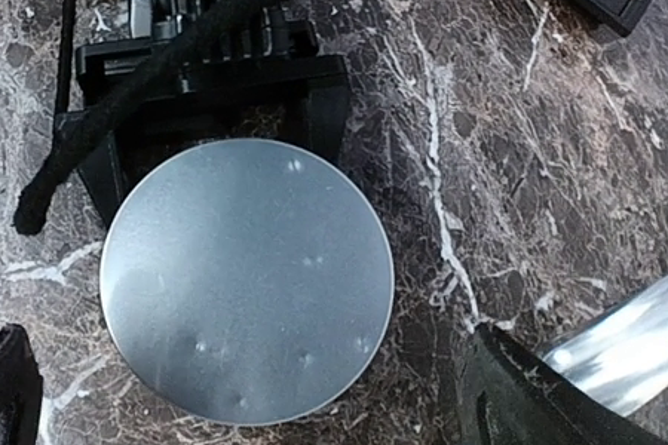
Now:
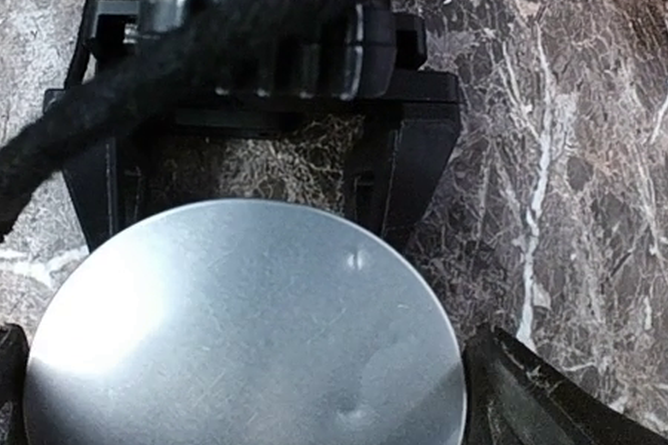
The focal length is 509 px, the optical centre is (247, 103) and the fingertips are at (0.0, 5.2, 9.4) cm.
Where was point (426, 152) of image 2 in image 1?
[330, 110]
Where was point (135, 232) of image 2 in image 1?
[150, 178]
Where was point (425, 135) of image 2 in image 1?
[327, 99]
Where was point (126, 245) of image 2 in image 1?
[146, 188]
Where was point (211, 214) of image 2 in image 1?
[200, 153]
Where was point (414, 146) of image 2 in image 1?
[321, 107]
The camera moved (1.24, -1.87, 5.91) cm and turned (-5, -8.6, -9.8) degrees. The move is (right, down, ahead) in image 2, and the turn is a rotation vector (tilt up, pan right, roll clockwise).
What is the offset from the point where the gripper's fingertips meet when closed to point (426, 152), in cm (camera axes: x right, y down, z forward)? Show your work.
Match in image 1: (330, 110)
Lens distortion: small
With the camera's turn undone = (330, 110) rotated by (5, 8.6, 9.8) degrees = (412, 86)
Disparity in y = 86 - 152 = -66 px
Pixels from centre = 86 - 103 = -17 px
Depth = (focal length · move down - pixels from centre · move ahead) / disparity = (509 · (-1.87) - (-17) · 5.91) / (-66) = (-951.83 - (-100.47)) / (-66) = -851.36 / (-66) = 12.9 cm
Right of the camera ≈ 4.8 cm
Down from the camera ≈ 1.3 cm
Offset = (right, down, depth) - fingertips = (4.8, 1.3, 12.9) - (0.0, 5.2, 9.4) = (4.8, -3.9, 3.5) cm
Between the fingers? no
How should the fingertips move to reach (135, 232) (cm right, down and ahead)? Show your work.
Match in image 1: (150, 178)
Lens distortion: small
With the camera's turn undone = (150, 178) rotated by (5, 8.6, 9.8) degrees = (220, 122)
Disparity in y = 122 - 232 = -110 px
Pixels from centre = 122 - 103 = 19 px
Depth = (focal length · move down - pixels from centre · move ahead) / disparity = (509 · (-1.87) - 19 · 5.91) / (-110) = (-951.83 - 112.29) / (-110) = -1064.12 / (-110) = 9.7 cm
Right of the camera = (x - centre x) · depth / focal length = (135 - 247) · 9.7 / 509 = -2.1 cm
Down from the camera = (y - centre y) · depth / focal length = (232 - 103) · 9.7 / 509 = 2.5 cm
Offset = (right, down, depth) - fingertips = (-2.1, 2.5, 9.7) - (0.0, 5.2, 9.4) = (-2.1, -2.7, 0.3) cm
Between the fingers? no
